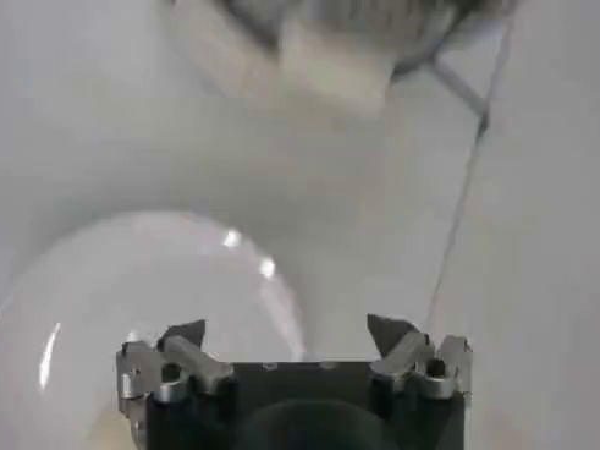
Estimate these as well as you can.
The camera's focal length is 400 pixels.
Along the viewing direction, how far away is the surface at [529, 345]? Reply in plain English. Relative to the camera, the surface at [529, 345] sits at a depth of 16 in.
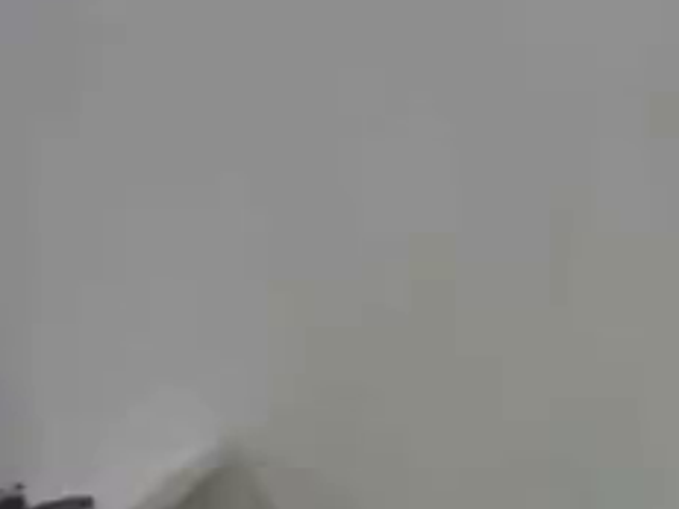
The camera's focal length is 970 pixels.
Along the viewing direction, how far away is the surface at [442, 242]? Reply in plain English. Relative to the camera, the surface at [442, 242] sits at a depth of 28 in.
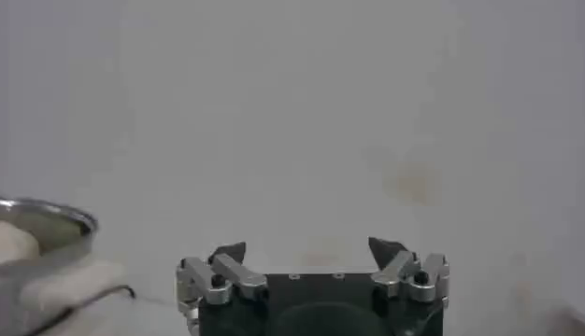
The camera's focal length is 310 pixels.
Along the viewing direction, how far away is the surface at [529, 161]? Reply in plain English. Relative to the camera, the surface at [529, 161] sits at a depth of 20 in.
